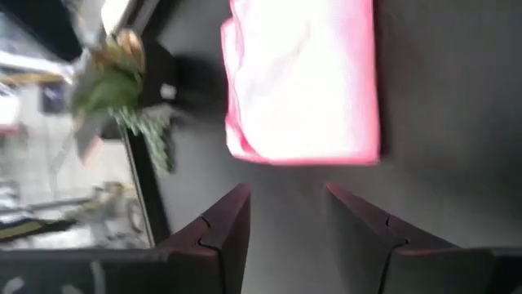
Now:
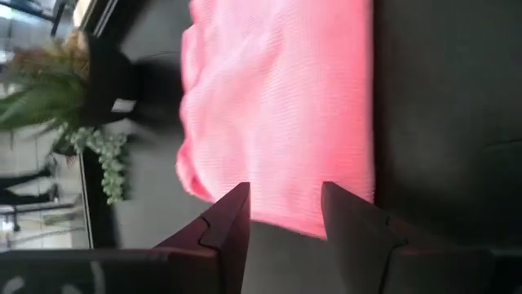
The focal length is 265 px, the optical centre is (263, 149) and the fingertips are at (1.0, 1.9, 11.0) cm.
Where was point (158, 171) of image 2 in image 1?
[199, 148]
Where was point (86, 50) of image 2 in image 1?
[138, 45]
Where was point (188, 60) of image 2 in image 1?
[228, 48]
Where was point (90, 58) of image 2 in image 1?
[143, 52]
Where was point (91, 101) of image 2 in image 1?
[146, 89]
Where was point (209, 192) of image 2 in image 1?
[255, 151]
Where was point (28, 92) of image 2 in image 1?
[101, 84]
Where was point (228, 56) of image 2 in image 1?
[264, 47]
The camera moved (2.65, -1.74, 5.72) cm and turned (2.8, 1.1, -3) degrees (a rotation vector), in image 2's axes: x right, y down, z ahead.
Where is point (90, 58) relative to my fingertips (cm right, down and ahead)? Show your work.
Match in image 1: (143, 52)
Lens distortion: small
With the camera's turn undone = (143, 52) rotated by (-2.8, -1.1, 3) degrees = (144, 59)
Disparity in x = 144 - 90 = 54 px
Pixels from centre = 144 - 263 = -119 px
Depth = (focal length * move right - pixels from centre * move ahead) / disparity = (265 * 2.65 - (-119) * 5.72) / 54 = (702.25 - (-680.68)) / 54 = 1382.93 / 54 = 25.6 cm
Right of the camera: about -16.9 cm
Down from the camera: about -8.9 cm
Offset = (right, down, depth) - fingertips = (-16.9, -8.9, 25.6) - (1.0, 1.9, 11.0) = (-17.9, -10.8, 14.6) cm
Between the fingers? no
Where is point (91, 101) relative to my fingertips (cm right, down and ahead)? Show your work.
Match in image 1: (146, 89)
Lens distortion: small
With the camera's turn undone = (146, 89) rotated by (-2.8, -1.1, 3) degrees = (144, 96)
Disparity in x = 144 - 91 = 53 px
Pixels from centre = 144 - 263 = -119 px
Depth = (focal length * move right - pixels from centre * move ahead) / disparity = (265 * 2.65 - (-119) * 5.72) / 53 = (702.25 - (-680.68)) / 53 = 1382.93 / 53 = 26.1 cm
Right of the camera = (x - centre x) * depth / focal length = (91 - 263) * 26.1 / 265 = -16.9 cm
Down from the camera = (y - centre y) * depth / focal length = (101 - 149) * 26.1 / 265 = -4.7 cm
Offset = (right, down, depth) - fingertips = (-16.9, -4.7, 26.1) - (1.0, 1.9, 11.0) = (-17.9, -6.6, 15.1) cm
Between the fingers? no
